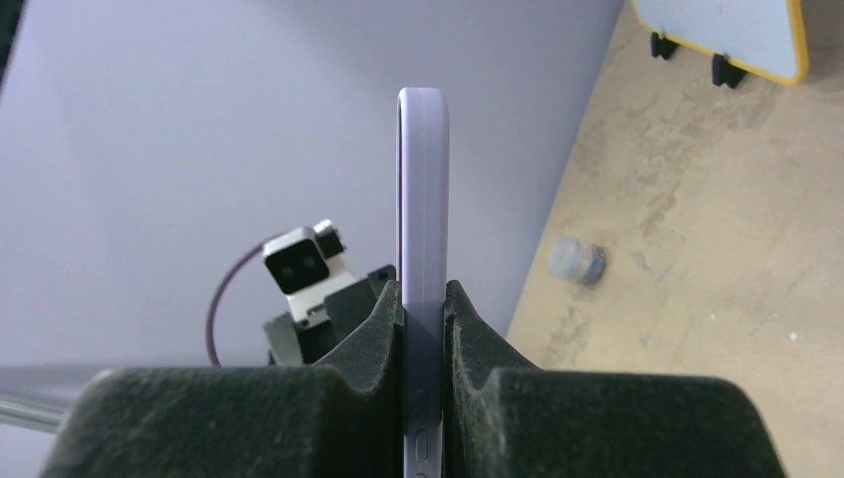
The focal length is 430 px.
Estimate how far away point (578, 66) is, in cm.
78.0
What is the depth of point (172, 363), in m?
0.75
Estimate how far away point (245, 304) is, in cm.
75.6
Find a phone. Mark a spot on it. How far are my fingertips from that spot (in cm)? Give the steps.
Where the fingertips would meet: at (425, 290), depth ≈ 15.0 cm
Phone: at (423, 107), depth ≈ 10.3 cm
Forward = object depth - fingertip depth = 10.3 - 15.0 = -4.7 cm
Right of the fingertips ≈ 0.0 cm
Down from the fingertips ≈ -4.8 cm
Total distance = √(forward² + right² + down²) = √((-4.7)² + 0.0² + (-4.8)²) = 6.7 cm
